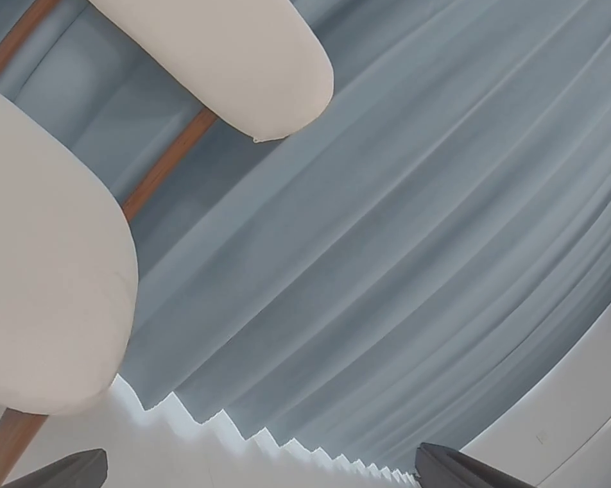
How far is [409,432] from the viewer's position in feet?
5.082

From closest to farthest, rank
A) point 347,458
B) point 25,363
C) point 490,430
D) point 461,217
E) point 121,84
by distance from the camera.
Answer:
point 25,363 < point 121,84 < point 461,217 < point 347,458 < point 490,430

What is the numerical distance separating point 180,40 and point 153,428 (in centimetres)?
81.1

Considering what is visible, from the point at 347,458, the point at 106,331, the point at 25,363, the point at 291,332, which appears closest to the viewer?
the point at 25,363

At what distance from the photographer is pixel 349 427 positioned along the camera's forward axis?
123.9 centimetres

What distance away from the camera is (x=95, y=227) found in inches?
11.03

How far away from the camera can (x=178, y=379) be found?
2.218ft

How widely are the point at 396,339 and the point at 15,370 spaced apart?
1050 mm

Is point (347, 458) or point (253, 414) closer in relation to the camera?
point (253, 414)

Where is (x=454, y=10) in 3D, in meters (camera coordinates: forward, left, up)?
(0.555, -0.292, 0.444)

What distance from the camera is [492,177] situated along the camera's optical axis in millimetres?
909

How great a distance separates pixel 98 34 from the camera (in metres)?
0.409

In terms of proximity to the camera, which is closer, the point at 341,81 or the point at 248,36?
the point at 248,36

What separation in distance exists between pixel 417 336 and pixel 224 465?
0.713 metres

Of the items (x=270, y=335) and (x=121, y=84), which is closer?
(x=121, y=84)

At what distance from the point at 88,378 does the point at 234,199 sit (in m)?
0.432

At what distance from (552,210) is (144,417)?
1.433 meters

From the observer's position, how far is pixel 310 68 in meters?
0.409

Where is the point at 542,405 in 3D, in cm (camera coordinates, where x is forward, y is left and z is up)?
(212.3, -186.6, -115.5)

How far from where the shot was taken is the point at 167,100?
0.477 m

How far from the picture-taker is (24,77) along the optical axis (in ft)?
1.245

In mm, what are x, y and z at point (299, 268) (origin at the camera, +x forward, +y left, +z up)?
(664, 12, -48)

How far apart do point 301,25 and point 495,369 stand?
179.3 cm
